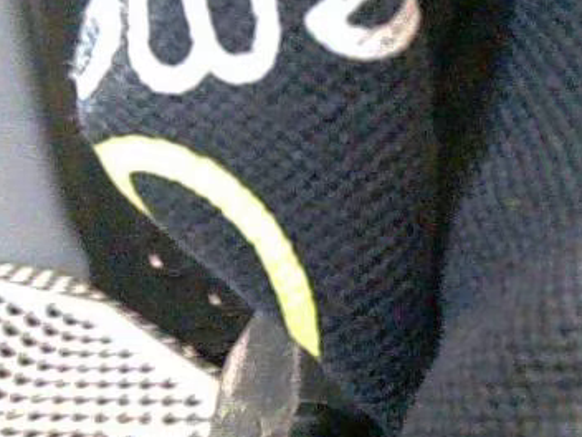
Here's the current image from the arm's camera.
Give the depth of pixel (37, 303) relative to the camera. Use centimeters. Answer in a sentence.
Looking through the camera, pixel (37, 303) is about 24.0 centimetres away.

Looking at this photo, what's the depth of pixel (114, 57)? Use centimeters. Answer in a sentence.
The depth of pixel (114, 57) is 6.2 centimetres.

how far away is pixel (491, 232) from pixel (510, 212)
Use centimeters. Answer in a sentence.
Going straight from pixel (510, 212) to pixel (491, 232) covers 0.2 centimetres.

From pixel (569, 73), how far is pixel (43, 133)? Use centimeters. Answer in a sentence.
Going straight from pixel (569, 73) to pixel (43, 133) covers 27.7 centimetres.

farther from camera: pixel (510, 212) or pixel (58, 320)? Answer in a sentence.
Comparing how far pixel (510, 212) and pixel (58, 320) are from the camera, the farther is pixel (58, 320).

